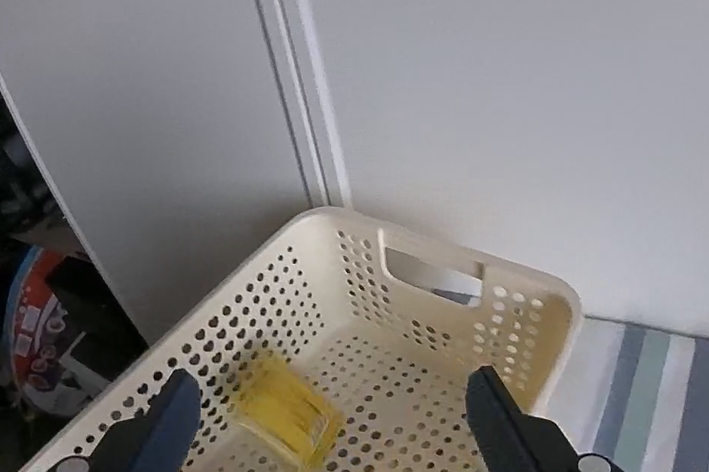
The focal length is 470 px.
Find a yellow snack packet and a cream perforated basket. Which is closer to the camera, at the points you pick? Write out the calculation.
Yellow snack packet: at (286, 409), depth ≈ 29.8 cm
Cream perforated basket: at (517, 360), depth ≈ 26.3 cm
Compare the depths: 26.3 < 29.8
Answer: cream perforated basket
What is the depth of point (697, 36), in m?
0.161
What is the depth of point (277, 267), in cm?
29.9
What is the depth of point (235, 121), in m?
0.338
